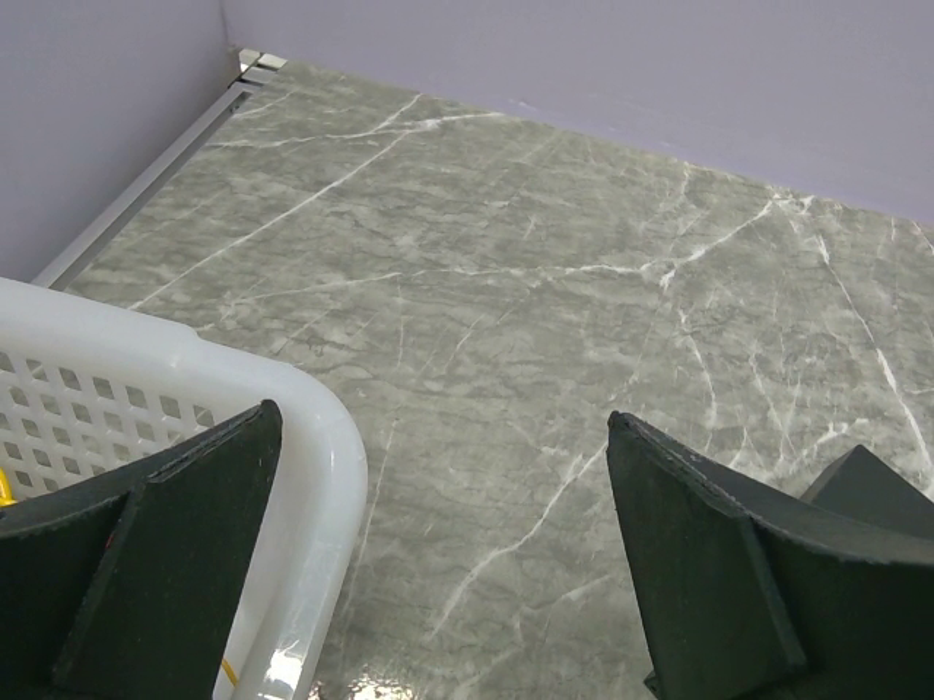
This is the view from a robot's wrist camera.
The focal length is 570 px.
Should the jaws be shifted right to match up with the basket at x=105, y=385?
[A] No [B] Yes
[A]
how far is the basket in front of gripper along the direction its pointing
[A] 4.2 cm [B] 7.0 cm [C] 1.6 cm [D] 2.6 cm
[C]
